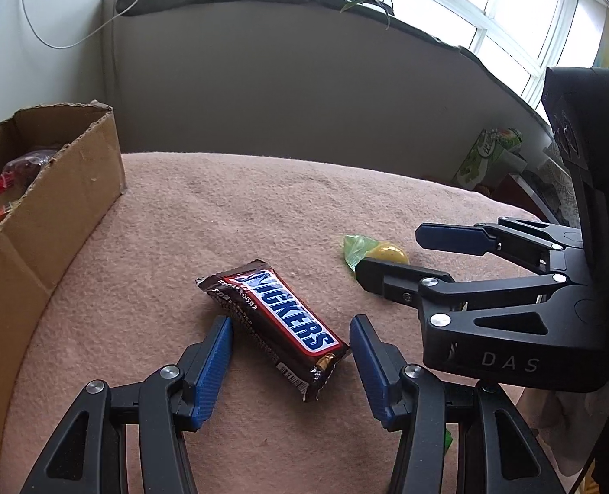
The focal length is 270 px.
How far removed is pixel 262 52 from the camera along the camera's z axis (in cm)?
45.8

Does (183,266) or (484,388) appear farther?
(183,266)

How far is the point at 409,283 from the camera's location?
0.11 metres

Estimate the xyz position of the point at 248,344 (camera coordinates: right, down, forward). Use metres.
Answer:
(-0.027, 0.047, 0.120)

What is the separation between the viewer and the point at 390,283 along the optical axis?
0.12 m

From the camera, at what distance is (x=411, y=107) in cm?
61.5

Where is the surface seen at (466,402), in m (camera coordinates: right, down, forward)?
(0.053, 0.049, 0.063)

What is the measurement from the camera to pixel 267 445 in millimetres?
91

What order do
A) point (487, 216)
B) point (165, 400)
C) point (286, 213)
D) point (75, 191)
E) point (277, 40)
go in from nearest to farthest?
point (165, 400)
point (75, 191)
point (286, 213)
point (487, 216)
point (277, 40)

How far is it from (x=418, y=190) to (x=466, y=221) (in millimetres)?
62

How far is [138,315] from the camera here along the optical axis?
0.11m

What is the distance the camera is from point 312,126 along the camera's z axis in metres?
0.64

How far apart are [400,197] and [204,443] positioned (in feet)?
0.76

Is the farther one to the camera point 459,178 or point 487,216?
point 459,178

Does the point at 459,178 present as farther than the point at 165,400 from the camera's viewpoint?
Yes

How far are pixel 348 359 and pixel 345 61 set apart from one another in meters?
0.61

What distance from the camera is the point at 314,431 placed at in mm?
100

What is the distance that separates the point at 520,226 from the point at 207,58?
614 mm

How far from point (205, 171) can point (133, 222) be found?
6.9 cm

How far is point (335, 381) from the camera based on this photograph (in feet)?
0.39

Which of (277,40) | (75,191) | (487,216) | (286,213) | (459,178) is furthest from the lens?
(459,178)

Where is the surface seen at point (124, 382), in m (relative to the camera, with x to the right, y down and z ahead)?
(-0.081, 0.062, 0.090)

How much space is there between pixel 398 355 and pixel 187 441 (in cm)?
9.4
